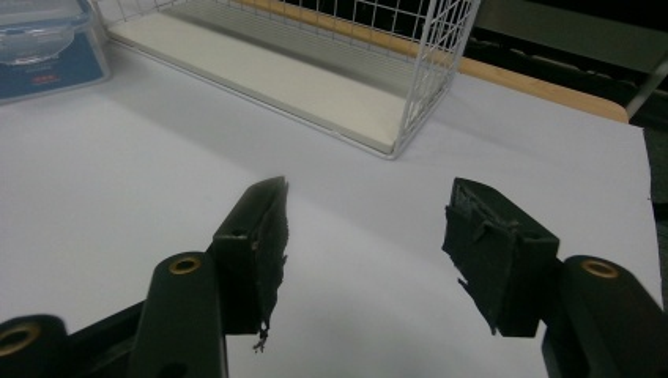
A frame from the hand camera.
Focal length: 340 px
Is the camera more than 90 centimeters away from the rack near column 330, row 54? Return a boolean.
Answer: false
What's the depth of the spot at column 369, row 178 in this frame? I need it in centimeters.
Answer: 29.0 centimeters
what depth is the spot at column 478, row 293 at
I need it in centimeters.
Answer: 8.4 centimeters
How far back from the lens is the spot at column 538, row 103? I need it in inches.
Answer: 15.5 inches
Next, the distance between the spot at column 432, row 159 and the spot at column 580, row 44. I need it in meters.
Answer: 1.525 meters
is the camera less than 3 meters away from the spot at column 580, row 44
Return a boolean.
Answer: true
